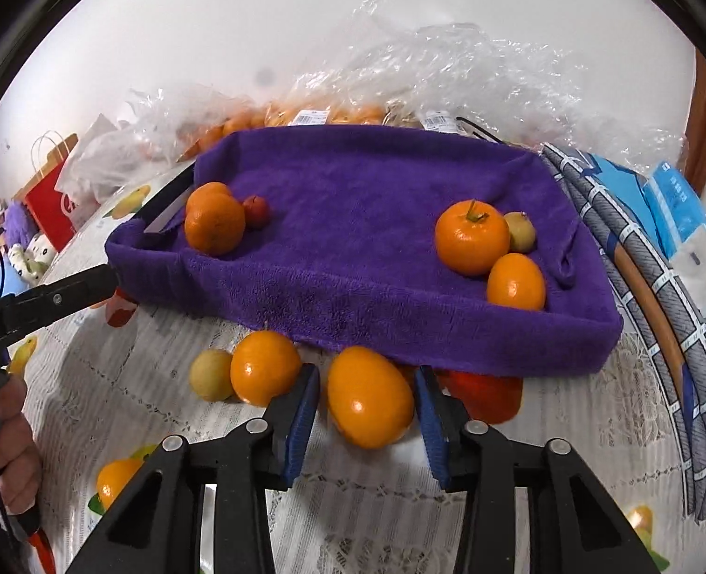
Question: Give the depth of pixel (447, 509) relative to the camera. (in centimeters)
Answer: 8.4cm

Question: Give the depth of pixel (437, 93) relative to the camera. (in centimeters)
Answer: 28.6cm

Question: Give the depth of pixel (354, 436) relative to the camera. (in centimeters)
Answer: 9.1cm

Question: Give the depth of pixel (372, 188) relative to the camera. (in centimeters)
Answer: 22.6cm

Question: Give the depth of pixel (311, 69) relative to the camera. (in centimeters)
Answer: 33.5cm

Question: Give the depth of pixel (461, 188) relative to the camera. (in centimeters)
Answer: 21.6cm

